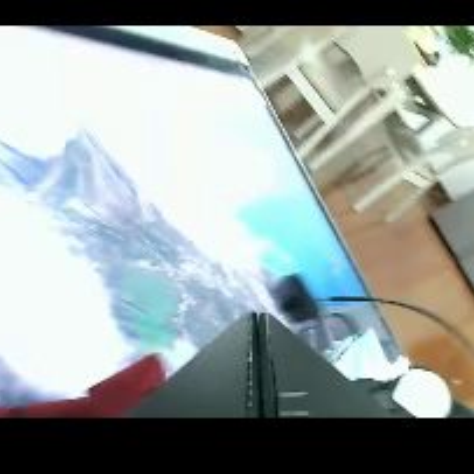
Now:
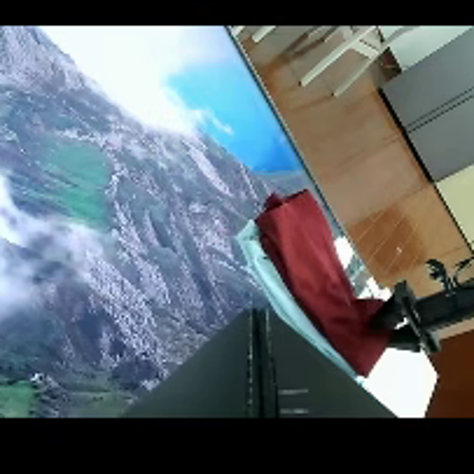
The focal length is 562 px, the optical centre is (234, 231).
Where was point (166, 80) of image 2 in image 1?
[233, 213]
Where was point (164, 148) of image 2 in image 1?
[227, 279]
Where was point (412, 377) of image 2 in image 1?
out of view
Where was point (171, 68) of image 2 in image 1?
[237, 201]
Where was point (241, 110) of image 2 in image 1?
[301, 241]
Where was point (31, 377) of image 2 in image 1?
out of view
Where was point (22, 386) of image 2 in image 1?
out of view
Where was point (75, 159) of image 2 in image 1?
[147, 289]
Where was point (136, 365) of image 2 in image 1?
out of view
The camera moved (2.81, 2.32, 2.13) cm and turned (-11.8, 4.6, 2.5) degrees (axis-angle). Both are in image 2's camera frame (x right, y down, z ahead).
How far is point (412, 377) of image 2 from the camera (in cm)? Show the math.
Match in image 1: out of view, so can't triangulate
Depth by eye ≈ 116.4 cm
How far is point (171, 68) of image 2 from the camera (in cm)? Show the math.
Match in image 1: (237, 201)
Lens distortion: small
With the camera's turn undone = (237, 201) rotated by (11.8, -4.6, -2.5) degrees = (187, 83)
Shift in x = 187 − 171 = 16 px
Pixels from centre = 187 − 234 = -47 px
Depth = (focal length × move right − pixels from centre × move ahead) ÷ shift = (562 × 2.81 − (-47) × 2.13) ÷ 16 = (1579.22 − (-100.11)) ÷ 16 = 1679.33 ÷ 16 = 105.0 cm
